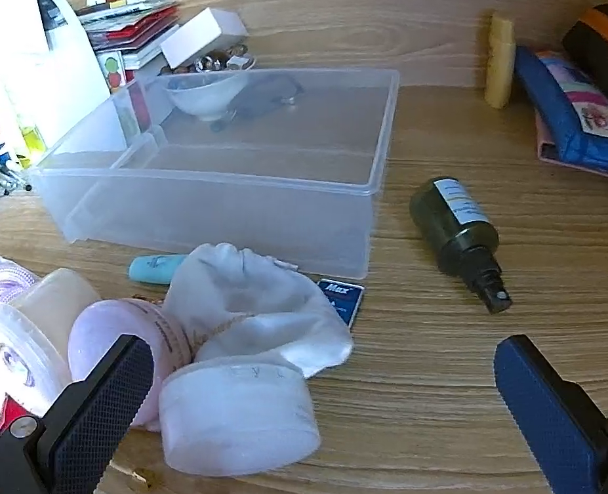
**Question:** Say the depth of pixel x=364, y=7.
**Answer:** 14.9 inches

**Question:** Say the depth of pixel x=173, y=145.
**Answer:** 15.5 inches

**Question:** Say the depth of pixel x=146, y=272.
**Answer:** 10.1 inches

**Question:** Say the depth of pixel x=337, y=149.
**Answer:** 13.6 inches

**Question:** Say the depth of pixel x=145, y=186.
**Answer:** 9.0 inches

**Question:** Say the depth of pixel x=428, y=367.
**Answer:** 7.7 inches

